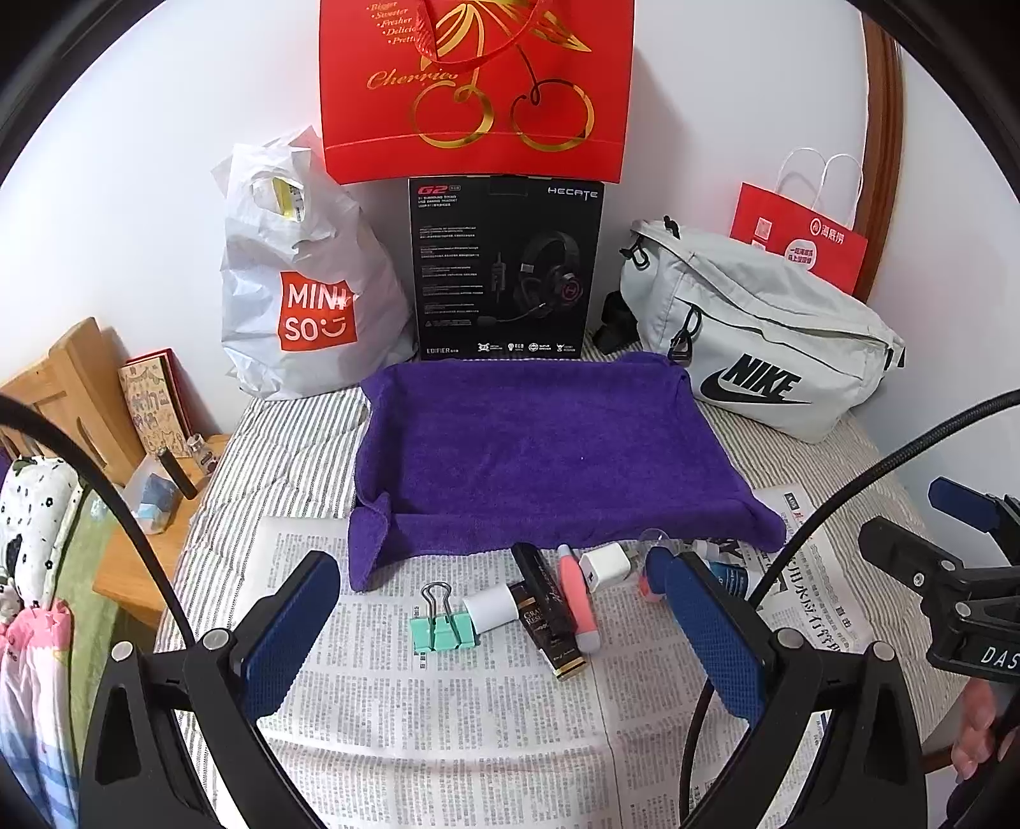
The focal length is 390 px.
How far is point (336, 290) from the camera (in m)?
0.334
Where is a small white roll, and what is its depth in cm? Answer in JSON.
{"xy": [491, 606], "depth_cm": 24.3}
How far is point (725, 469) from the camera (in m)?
0.325
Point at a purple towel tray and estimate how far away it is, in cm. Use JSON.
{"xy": [542, 440], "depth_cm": 38.6}
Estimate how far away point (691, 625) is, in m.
0.087
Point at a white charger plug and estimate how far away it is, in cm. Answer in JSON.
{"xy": [605, 569], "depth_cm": 26.4}
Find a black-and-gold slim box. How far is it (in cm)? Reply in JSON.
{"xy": [551, 623], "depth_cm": 24.1}
